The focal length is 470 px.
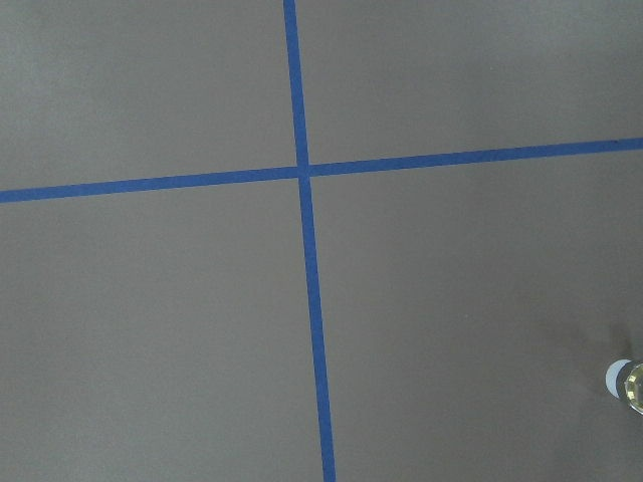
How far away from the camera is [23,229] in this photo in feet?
1.297

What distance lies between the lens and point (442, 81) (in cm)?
40.2

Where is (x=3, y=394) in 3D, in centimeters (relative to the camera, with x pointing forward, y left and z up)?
(39.0, 26.8, -12.8)

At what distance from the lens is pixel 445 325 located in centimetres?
39.4

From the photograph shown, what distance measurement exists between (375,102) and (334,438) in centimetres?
28.6

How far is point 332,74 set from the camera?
401mm

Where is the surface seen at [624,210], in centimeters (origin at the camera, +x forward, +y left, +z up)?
(40.0, -26.0, 2.8)

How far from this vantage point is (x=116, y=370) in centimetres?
39.1

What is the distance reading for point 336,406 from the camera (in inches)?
15.39

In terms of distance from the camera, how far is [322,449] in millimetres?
390

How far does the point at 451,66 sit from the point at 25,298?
414 mm

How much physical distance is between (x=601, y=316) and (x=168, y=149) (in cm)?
39.6

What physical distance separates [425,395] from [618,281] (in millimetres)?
192

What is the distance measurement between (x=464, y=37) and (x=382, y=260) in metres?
0.207

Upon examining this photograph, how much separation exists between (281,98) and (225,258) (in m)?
0.145

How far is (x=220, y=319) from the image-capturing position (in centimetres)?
39.2

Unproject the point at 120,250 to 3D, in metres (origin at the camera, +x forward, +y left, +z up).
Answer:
(0.395, 0.170, -0.007)

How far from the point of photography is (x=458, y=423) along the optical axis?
1.283ft
